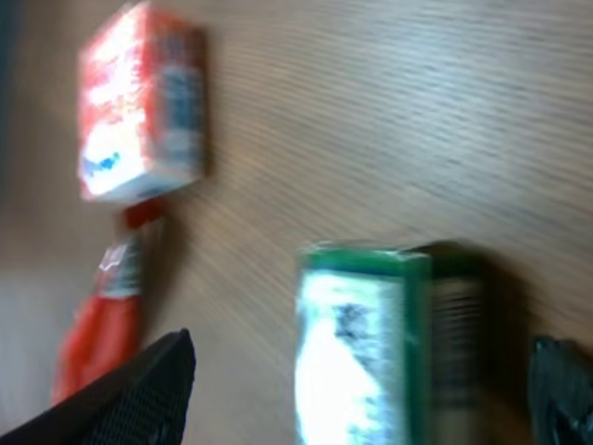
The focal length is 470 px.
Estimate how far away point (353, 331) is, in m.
0.098
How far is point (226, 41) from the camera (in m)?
0.190
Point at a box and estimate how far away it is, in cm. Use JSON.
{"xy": [140, 101], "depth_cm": 18.1}
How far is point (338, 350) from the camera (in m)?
0.100
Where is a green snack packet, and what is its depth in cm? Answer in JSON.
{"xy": [363, 285], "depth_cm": 9.7}
